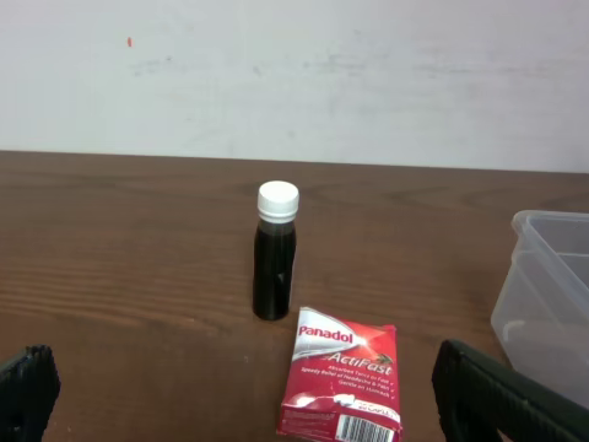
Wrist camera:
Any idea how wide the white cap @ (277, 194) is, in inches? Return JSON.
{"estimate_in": 1.1}
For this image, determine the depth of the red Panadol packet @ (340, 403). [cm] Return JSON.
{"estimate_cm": 23.2}
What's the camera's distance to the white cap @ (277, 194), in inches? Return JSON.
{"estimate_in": 11.3}
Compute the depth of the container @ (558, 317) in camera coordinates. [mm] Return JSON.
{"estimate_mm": 251}
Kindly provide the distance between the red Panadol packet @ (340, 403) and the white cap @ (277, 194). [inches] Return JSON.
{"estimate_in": 5.5}
